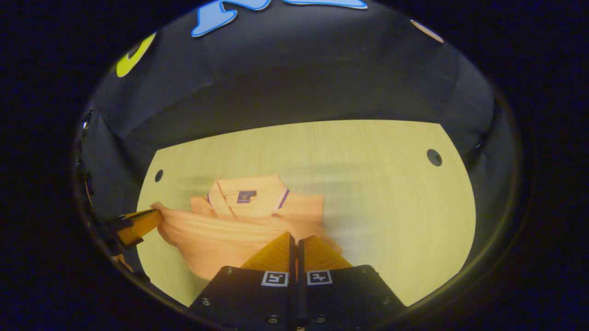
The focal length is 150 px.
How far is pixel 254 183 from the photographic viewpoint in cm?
30.3

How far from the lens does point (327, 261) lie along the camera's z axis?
83 mm

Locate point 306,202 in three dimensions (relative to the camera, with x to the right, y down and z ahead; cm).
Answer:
(2.0, 6.8, 25.8)

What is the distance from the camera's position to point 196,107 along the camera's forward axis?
1.009ft

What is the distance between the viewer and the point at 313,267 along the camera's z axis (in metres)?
0.076

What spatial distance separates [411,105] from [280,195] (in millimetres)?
453

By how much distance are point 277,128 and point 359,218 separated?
1.096 ft

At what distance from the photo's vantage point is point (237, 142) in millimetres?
396

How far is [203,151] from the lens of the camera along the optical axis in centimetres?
39.9

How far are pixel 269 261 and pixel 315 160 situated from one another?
0.265 meters

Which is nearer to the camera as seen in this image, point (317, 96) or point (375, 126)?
point (317, 96)

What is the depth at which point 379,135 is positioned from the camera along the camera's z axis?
33.9 cm

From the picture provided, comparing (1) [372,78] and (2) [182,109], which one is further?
(2) [182,109]

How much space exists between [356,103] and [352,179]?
225 millimetres

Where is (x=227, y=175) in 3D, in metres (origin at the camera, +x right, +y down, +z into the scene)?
(-0.165, 0.018, 0.331)

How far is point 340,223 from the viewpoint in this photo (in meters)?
0.238

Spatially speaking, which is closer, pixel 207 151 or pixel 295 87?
pixel 295 87
